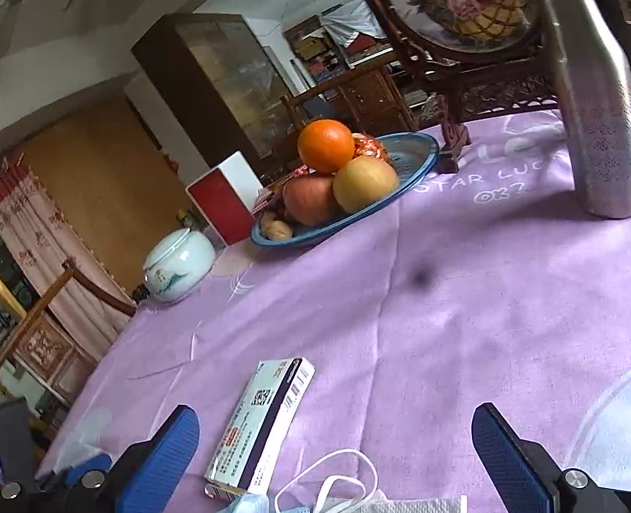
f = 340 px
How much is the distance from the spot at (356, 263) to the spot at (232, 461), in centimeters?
21.7
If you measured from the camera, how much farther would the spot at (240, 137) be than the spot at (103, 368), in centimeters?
179.5
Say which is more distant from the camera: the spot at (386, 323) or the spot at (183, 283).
spot at (183, 283)
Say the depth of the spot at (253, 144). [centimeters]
234.3
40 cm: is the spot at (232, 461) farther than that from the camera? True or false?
False
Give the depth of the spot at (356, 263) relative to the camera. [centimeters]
33.5
